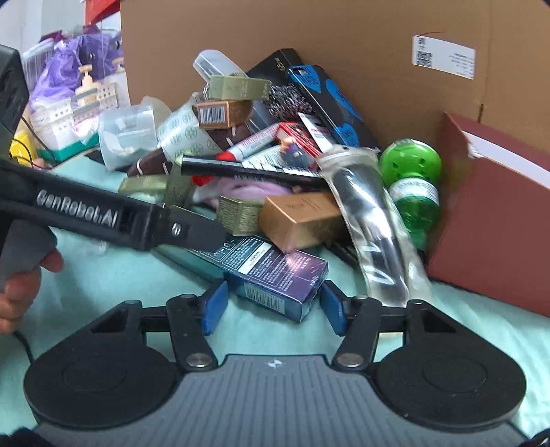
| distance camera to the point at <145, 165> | 24 centimeters |
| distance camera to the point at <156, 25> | 31 centimeters |
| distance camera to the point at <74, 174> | 31 centimeters |
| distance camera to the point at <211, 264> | 14 centimeters |
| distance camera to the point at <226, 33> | 28 centimeters |
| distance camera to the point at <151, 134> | 28 centimeters |
